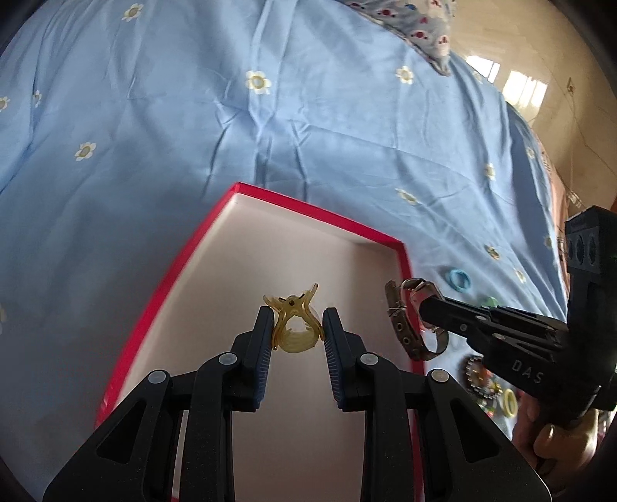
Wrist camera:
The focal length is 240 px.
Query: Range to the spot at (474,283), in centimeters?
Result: 27.6 cm.
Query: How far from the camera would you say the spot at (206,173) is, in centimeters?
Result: 31.5 cm.
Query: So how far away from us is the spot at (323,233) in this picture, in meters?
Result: 0.271 m.
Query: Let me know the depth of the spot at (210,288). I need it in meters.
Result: 0.188 m.
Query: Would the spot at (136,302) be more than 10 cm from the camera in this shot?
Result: Yes.
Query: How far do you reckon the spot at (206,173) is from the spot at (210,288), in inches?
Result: 8.0 in.
